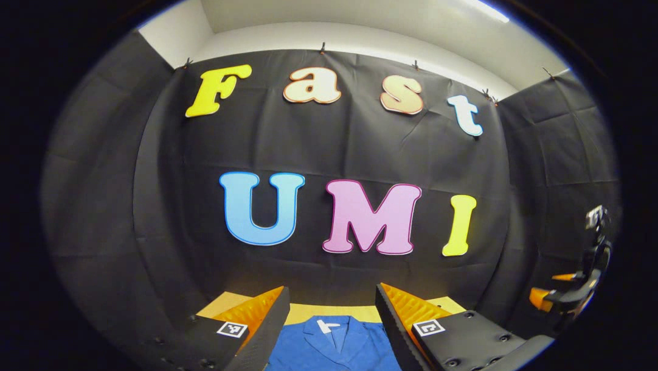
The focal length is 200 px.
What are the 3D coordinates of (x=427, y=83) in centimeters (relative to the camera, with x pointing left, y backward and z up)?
(-45.4, -71.6, 56.3)

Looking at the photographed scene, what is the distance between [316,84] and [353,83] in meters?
0.146

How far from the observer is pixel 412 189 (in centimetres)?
68.1

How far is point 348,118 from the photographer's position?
0.678 m

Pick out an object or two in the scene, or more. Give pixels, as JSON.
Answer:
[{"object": "wooden table", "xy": [306, 312]}, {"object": "blue buttoned jacket", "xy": [331, 362]}]

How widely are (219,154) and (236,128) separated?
13.3 centimetres

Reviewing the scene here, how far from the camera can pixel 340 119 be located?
679mm

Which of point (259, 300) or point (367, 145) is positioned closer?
point (259, 300)

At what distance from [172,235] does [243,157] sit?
0.528 m

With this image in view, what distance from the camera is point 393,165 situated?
0.682 metres

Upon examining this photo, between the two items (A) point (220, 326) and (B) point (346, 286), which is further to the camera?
(B) point (346, 286)

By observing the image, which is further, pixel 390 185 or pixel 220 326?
pixel 390 185

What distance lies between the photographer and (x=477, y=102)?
0.703 metres

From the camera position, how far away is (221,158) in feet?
2.182

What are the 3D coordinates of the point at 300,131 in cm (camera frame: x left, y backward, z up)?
(10.4, -67.5, 22.4)

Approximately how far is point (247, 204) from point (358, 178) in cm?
41.4

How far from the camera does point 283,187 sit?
667 millimetres

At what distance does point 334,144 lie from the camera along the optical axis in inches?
26.68
